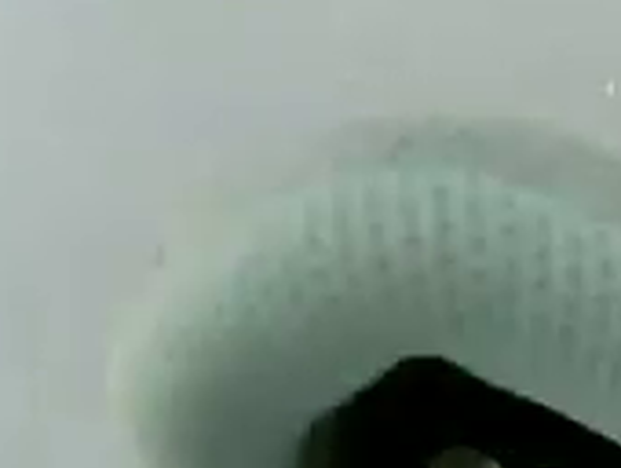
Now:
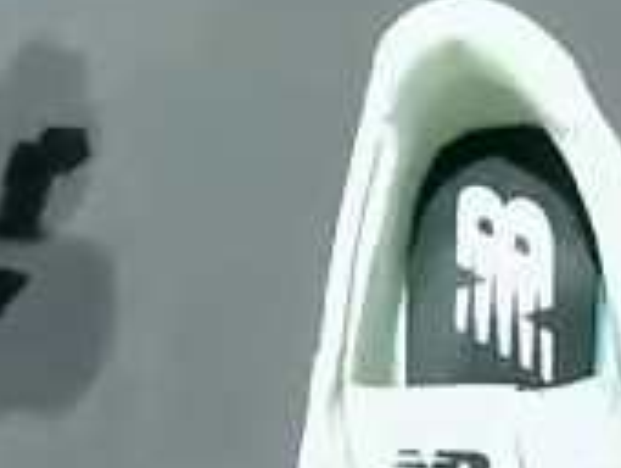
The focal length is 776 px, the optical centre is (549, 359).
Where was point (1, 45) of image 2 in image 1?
out of view
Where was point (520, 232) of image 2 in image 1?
out of view
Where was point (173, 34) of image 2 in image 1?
out of view
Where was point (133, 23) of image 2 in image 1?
out of view
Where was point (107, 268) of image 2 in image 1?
out of view
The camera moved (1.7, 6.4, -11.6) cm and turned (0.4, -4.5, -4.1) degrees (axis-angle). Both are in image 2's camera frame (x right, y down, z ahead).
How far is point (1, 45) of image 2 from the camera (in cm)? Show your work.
Same point in image 1: out of view, so can't triangulate
Depth by eye ≈ 30.6 cm
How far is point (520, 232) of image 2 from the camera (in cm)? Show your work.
Same point in image 1: out of view, so can't triangulate
Depth by eye ≈ 22.9 cm
